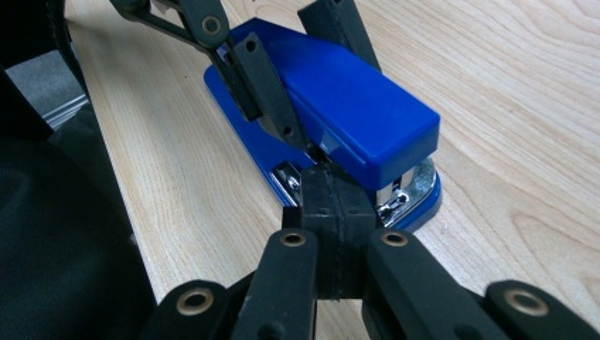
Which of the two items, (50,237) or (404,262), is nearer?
(404,262)

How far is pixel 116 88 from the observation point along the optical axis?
19.5 centimetres

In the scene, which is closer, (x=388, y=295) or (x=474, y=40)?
(x=388, y=295)

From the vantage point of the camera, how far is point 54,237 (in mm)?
150

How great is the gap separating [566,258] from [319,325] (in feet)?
0.29

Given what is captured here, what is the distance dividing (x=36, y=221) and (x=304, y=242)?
6.27 inches

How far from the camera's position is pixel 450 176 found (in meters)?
0.13

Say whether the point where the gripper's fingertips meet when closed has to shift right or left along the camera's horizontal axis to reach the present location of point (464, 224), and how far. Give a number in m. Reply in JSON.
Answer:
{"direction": "right", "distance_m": 0.055}

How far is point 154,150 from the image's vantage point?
6.40 inches

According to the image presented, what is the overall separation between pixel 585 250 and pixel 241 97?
0.422 ft

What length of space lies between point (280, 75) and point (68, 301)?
0.443 feet

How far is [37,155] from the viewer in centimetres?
19.8

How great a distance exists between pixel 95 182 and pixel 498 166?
26.6 centimetres

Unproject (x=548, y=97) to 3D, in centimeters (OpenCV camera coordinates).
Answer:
(11.4, -3.3, 14.0)

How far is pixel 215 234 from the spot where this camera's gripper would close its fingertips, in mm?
53

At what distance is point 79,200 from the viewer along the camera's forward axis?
178mm

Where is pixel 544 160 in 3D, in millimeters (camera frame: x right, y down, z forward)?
(100, -4, 125)

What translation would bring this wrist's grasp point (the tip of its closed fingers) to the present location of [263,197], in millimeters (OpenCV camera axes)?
(-25, 6, 25)

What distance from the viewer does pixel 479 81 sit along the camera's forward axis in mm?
151

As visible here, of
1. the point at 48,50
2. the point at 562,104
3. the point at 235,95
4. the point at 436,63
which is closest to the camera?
the point at 235,95

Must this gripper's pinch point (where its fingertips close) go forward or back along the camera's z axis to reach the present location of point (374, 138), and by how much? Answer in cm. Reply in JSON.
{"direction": "back", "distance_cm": 3.5}

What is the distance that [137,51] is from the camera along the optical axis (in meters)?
0.21

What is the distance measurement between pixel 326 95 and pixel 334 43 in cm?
2.5

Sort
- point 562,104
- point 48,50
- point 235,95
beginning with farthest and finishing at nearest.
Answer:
point 48,50
point 562,104
point 235,95

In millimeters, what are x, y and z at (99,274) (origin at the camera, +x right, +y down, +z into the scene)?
(-98, 51, 149)

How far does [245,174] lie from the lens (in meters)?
0.15

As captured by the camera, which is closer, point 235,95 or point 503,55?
point 235,95
